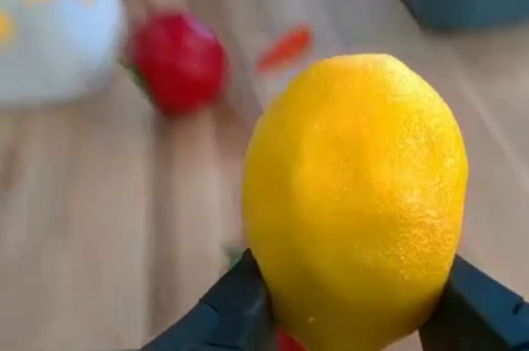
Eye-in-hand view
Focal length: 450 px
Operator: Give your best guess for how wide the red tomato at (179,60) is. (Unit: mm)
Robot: Approx. 53 mm.
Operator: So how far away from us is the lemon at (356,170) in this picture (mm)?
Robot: Approx. 77 mm.
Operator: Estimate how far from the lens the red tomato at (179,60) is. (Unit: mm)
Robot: Approx. 281 mm.
